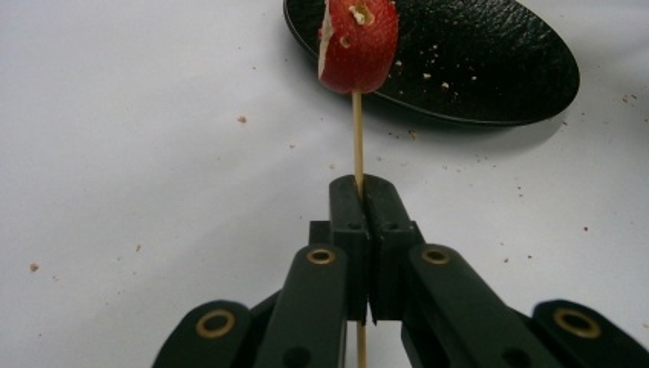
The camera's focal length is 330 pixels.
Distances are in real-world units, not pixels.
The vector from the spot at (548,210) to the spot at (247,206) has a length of 15 cm.
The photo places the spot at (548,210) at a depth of 17 cm.
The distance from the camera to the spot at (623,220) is 18 cm.
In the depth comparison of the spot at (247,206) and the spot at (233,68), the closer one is the spot at (247,206).
